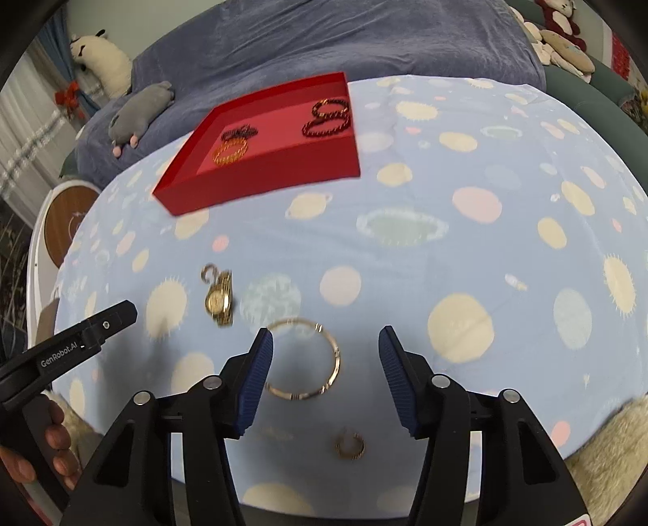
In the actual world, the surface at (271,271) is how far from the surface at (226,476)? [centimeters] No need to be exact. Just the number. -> 17
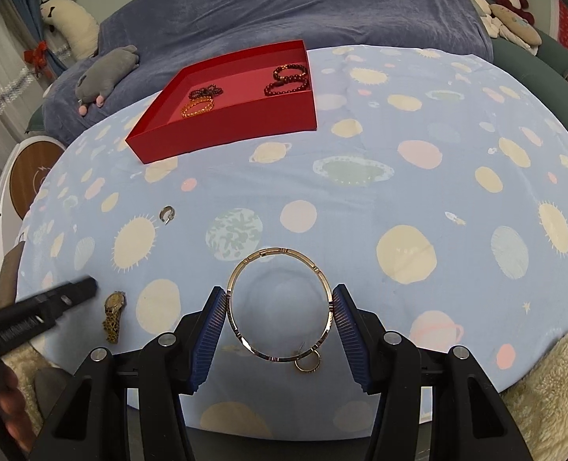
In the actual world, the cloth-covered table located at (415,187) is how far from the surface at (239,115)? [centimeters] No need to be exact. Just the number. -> 19
